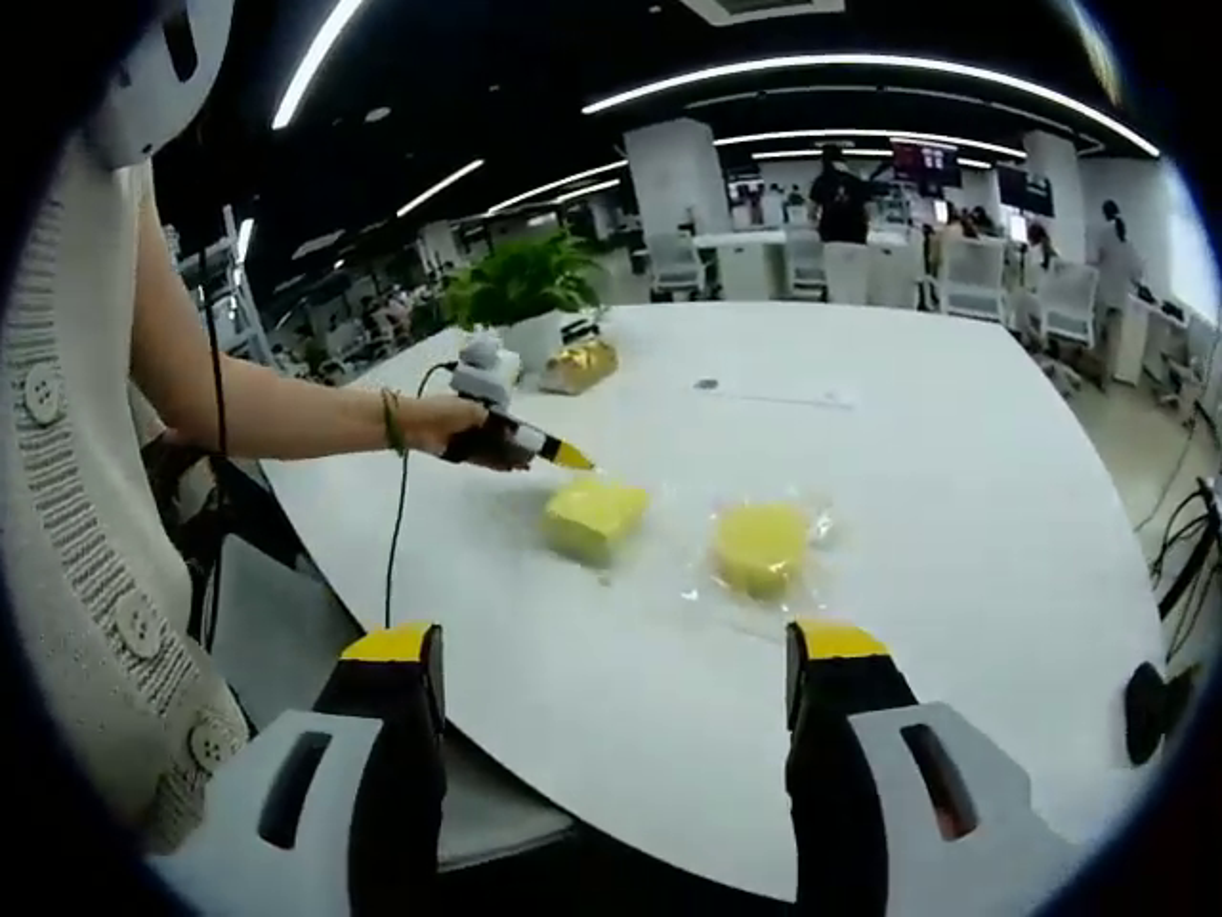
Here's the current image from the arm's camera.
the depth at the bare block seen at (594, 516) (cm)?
38.1 centimetres

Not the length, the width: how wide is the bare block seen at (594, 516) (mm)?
96 millimetres

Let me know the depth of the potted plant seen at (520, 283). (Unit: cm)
77.7 centimetres

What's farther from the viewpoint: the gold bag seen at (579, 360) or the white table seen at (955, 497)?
the gold bag

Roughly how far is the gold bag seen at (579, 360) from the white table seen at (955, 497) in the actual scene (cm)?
64.8 centimetres

